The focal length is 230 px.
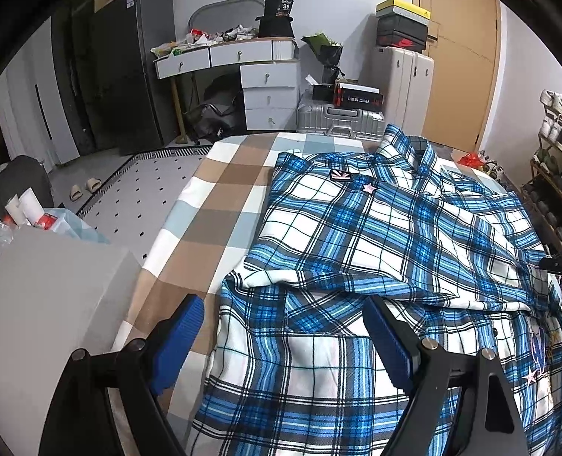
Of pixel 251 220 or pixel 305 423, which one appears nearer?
pixel 305 423

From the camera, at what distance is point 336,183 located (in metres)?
0.343

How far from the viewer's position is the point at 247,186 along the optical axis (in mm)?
365

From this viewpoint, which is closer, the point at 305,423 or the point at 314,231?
the point at 305,423

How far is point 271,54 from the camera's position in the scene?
3.420 feet

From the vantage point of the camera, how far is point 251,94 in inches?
48.76

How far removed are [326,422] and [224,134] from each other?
1.654 m

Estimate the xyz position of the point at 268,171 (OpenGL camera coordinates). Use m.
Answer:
(-0.022, 0.100, -0.398)

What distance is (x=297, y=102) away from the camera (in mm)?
1249

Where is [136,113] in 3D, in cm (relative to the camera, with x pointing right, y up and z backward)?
(-107.0, 86.3, -129.7)

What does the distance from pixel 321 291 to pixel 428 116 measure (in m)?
2.038

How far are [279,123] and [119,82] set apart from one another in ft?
4.076

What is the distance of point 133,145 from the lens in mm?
1515

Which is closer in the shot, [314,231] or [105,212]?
[314,231]

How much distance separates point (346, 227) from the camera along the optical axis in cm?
28.0

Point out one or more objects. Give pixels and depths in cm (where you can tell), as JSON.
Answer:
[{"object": "silver suitcase", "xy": [338, 117], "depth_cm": 105.1}, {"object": "checked cover", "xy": [226, 192], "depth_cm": 35.3}, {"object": "grey box", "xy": [51, 299]}]

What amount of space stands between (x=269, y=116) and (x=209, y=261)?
4.302ft

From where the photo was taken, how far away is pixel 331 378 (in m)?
0.145
